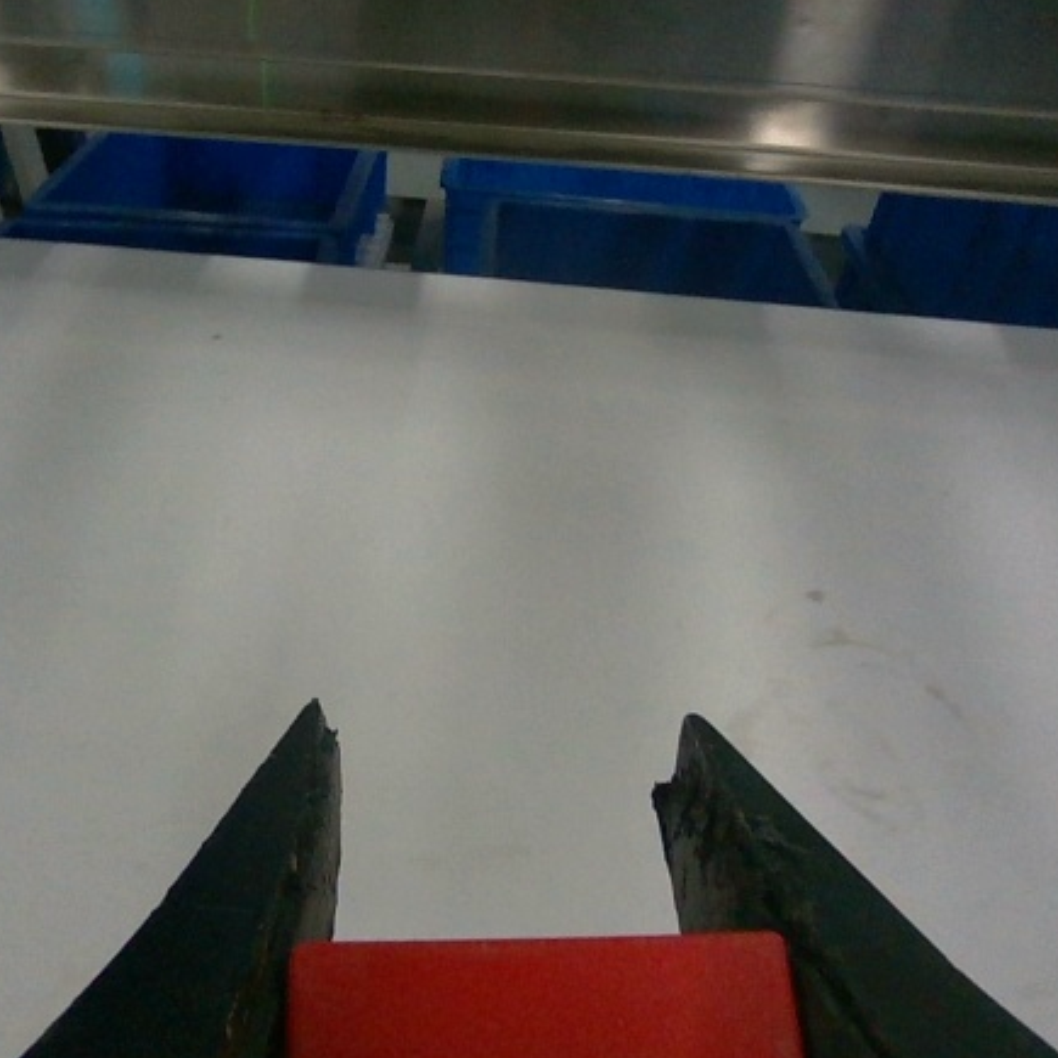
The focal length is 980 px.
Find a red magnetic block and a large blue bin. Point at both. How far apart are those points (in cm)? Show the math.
Red magnetic block: at (694, 1010), depth ~ 6.7 cm
Large blue bin: at (1017, 268), depth ~ 72.4 cm
Difference across the image ~ 48.7 cm
Depth difference = 72.4 - 6.7 = 65.7 cm
Total distance = sqrt(difference across the image**2 + depth difference**2) = sqrt(48.7**2 + 65.7**2) = 81.8 cm
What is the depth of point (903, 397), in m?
0.420
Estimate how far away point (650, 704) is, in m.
0.314
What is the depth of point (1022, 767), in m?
0.302
